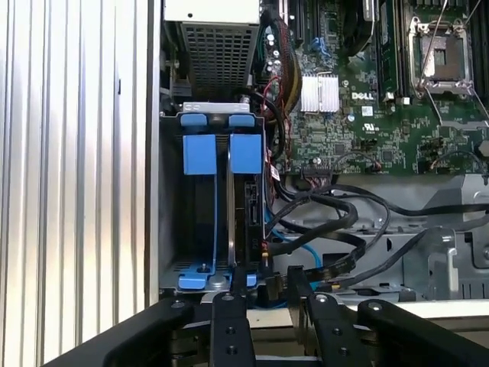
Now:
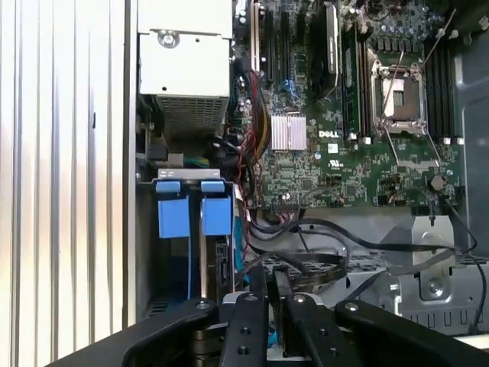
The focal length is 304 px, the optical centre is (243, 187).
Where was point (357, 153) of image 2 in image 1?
[394, 116]
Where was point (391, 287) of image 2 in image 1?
[444, 239]
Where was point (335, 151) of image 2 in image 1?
[370, 113]
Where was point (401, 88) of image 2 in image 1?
[443, 46]
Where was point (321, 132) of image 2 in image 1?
[354, 94]
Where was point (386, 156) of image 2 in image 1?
[426, 119]
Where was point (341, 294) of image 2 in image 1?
[381, 257]
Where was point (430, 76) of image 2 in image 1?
[477, 32]
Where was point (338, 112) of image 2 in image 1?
[373, 73]
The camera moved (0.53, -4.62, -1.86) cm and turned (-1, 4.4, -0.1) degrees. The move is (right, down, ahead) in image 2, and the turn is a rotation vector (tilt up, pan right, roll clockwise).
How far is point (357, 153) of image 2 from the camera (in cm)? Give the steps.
In image 1: (394, 116)
Lens distortion: small
Corrected for the turn = (394, 116) rotated by (1, -4.4, 0.1) degrees = (367, 113)
Disparity in y = 113 - 153 = -40 px
Pixels from centre = 113 - 187 = -74 px
Depth = (focal length * move down - pixels from centre * move ahead) / disparity = (304 * (-4.62) - (-74) * (-1.86)) / (-40) = (-1404.48 - 137.64) / (-40) = -1542.12 / (-40) = 38.6 cm
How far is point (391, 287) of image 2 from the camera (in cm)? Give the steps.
In image 1: (444, 239)
Lens distortion: small
Corrected for the turn = (444, 239) rotated by (1, -4.4, 0.1) degrees = (411, 232)
Disparity in y = 232 - 287 = -55 px
Pixels from centre = 232 - 187 = 45 px
Depth = (focal length * move down - pixels from centre * move ahead) / disparity = (304 * (-4.62) - 45 * (-1.86)) / (-55) = (-1404.48 - (-83.7)) / (-55) = -1320.78 / (-55) = 24.0 cm
